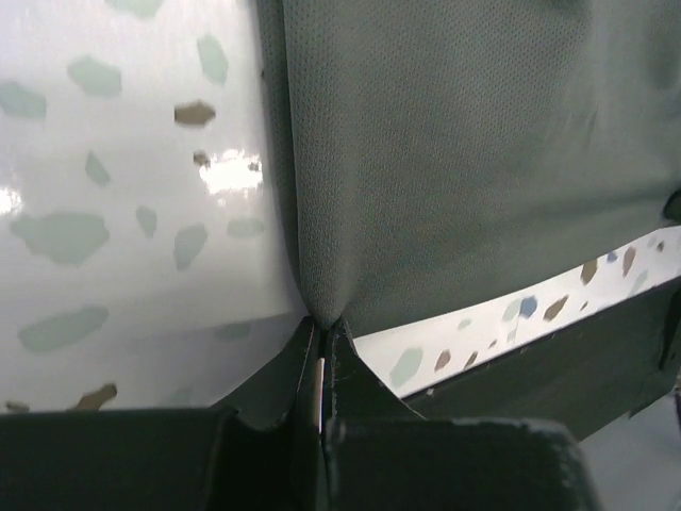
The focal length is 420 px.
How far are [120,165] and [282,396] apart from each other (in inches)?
2.79

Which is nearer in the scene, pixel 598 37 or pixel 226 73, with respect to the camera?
pixel 226 73

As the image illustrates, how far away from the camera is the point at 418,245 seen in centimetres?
15.7

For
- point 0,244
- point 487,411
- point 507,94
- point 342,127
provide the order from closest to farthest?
point 0,244 < point 342,127 < point 507,94 < point 487,411

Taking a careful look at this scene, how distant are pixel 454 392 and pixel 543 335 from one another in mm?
68

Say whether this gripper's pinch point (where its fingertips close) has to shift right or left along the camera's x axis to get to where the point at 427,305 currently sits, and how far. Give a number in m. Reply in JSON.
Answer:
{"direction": "right", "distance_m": 0.041}

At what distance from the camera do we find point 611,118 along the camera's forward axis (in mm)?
179

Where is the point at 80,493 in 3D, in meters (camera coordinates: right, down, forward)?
(-0.019, 0.017, 0.030)

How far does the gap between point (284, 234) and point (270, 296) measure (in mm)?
22

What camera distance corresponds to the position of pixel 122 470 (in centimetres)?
3.1

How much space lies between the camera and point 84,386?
119 mm

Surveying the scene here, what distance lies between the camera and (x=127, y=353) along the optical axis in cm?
12.2

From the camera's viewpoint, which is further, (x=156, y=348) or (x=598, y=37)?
(x=598, y=37)

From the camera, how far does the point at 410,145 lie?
141mm

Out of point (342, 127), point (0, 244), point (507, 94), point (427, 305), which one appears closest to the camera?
point (0, 244)

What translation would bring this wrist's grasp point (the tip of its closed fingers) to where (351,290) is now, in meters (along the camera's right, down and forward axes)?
(0.010, -0.013, 0.000)

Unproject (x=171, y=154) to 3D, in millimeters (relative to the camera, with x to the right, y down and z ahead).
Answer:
(-46, -27, 109)

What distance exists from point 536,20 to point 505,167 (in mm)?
51

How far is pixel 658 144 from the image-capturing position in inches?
7.94

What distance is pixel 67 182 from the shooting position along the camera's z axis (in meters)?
0.100

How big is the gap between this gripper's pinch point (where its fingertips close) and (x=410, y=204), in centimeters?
5.3

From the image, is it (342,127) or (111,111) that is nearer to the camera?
(111,111)

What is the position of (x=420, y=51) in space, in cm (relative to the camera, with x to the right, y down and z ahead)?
(2.3, -6.5, 13.0)

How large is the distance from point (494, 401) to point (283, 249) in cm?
16.2

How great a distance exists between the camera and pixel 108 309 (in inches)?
4.52

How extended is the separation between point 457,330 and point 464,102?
0.336 ft

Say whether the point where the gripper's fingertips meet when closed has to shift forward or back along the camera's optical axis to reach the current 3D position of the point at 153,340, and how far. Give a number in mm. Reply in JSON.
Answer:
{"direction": "back", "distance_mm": 24}
